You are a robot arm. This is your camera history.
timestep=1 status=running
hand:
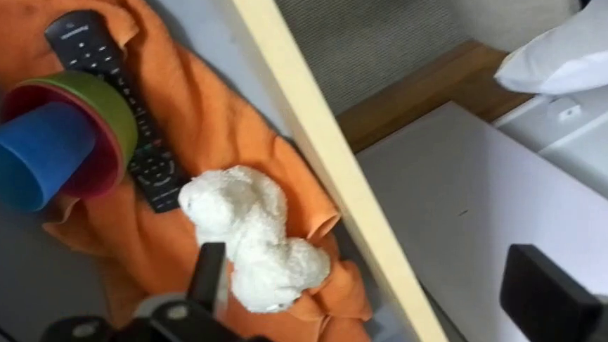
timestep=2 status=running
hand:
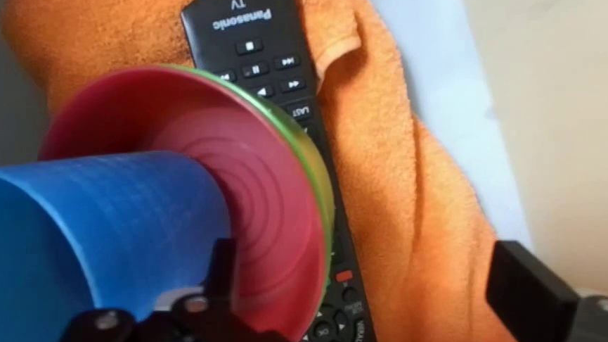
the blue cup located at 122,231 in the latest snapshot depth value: 14.0 centimeters
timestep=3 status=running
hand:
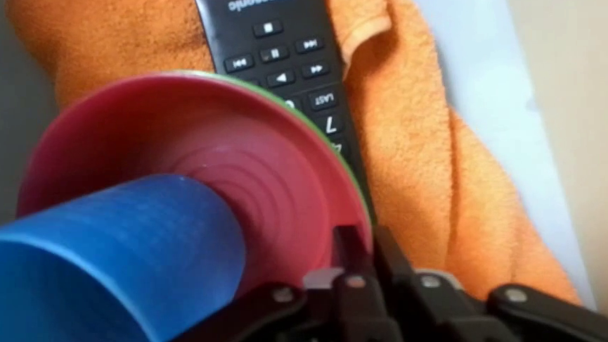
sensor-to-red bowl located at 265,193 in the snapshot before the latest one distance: 19.8 centimeters
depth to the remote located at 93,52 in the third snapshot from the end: 46.2 centimeters
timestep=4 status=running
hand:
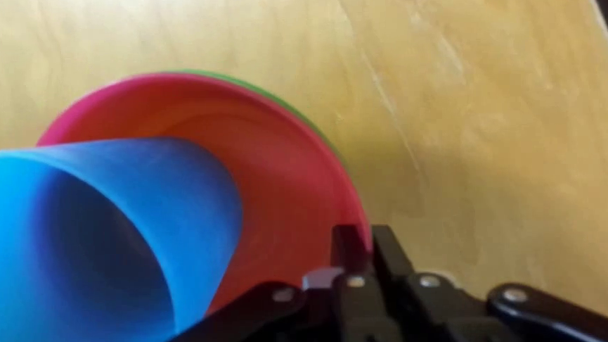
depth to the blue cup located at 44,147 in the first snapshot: 41.0 centimeters
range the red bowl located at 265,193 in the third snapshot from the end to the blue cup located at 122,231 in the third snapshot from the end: 6.9 centimeters
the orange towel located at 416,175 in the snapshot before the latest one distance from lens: 23.6 centimeters
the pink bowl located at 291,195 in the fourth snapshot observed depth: 20.1 centimeters
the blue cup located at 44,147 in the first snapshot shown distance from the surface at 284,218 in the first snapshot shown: 24.3 centimeters
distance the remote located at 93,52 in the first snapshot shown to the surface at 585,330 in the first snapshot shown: 44.8 centimeters
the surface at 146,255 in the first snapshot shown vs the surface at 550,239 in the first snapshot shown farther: the surface at 550,239 in the first snapshot shown
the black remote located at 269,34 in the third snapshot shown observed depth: 20.9 centimeters
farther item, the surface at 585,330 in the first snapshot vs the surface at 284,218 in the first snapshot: the surface at 284,218 in the first snapshot
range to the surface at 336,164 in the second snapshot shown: 25.2 centimeters
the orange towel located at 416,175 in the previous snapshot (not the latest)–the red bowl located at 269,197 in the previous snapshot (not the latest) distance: 8.1 centimeters
